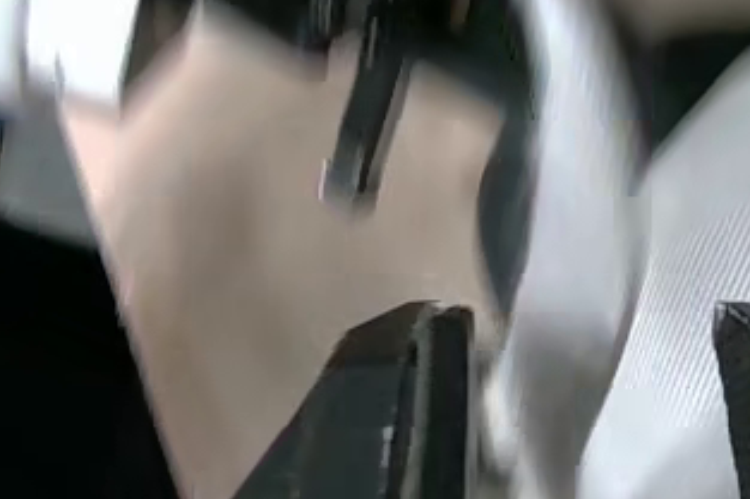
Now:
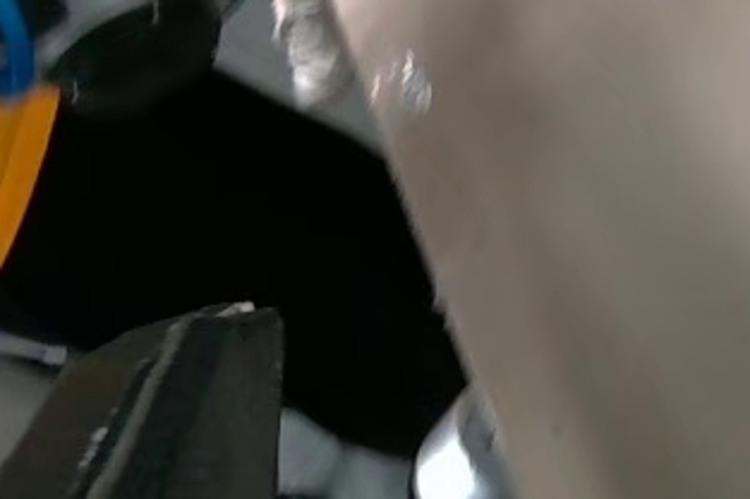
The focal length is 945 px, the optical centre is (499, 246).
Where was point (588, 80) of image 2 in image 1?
[328, 301]
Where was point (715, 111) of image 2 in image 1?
hidden
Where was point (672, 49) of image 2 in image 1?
[404, 273]
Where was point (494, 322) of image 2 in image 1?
out of view
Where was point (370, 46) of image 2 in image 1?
[122, 240]
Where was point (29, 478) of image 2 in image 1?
on the gripper
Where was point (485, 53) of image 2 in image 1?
[231, 260]
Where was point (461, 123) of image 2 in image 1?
[211, 339]
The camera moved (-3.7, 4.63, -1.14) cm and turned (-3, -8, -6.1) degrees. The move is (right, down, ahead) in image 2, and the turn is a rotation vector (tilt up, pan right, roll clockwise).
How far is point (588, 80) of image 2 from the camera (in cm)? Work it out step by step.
Same point in image 1: (328, 301)
Lens distortion: small
Without the rotation = (328, 301) rotated by (3, 8, 6.1) degrees = (460, 240)
Parallax in y = 240 - 80 = 160 px
Pixels from centre = 240 - 246 = -6 px
Depth = (focal length * move down - pixels from centre * move ahead) / parallax = (945 * 4.63 - (-6) * (-1.14)) / 160 = (4375.35 - 6.84) / 160 = 4368.51 / 160 = 27.3 cm
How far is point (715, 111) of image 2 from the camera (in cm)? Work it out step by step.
Same point in image 1: hidden, so can't triangulate
Depth by eye: about 23.3 cm
